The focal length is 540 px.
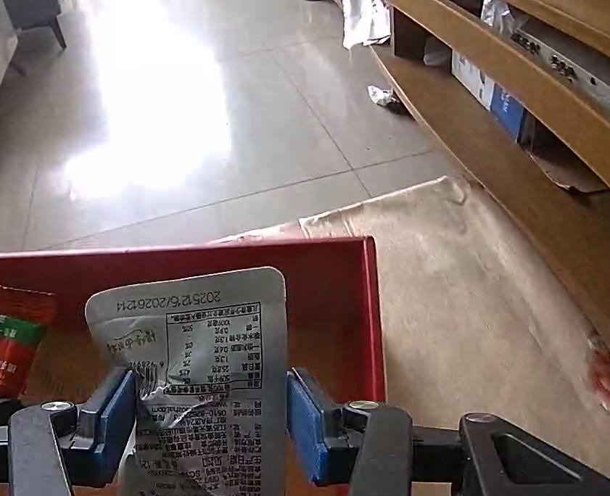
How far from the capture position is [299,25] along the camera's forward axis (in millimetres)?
1439

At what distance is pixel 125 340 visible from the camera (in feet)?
0.46

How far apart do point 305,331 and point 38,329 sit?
0.583ft

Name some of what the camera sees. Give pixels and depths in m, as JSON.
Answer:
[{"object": "silver foil pouch", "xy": [207, 349], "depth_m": 0.138}]

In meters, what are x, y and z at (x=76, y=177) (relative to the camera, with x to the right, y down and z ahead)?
(-0.437, -0.139, 0.972)

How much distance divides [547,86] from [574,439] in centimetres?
36.7

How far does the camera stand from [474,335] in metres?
0.32

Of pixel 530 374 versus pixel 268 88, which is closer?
pixel 530 374

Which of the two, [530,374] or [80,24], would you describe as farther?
[80,24]

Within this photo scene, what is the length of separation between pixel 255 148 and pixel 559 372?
2.572ft

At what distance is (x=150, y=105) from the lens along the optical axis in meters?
1.16

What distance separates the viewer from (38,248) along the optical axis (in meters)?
0.83

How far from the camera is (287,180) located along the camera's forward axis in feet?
2.98

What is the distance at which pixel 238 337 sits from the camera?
139 mm

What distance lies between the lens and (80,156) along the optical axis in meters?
1.03

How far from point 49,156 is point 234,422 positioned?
3.513ft

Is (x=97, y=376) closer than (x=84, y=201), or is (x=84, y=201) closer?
(x=97, y=376)

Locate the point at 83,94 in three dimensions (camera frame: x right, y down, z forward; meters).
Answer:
(-0.548, -0.394, 1.248)
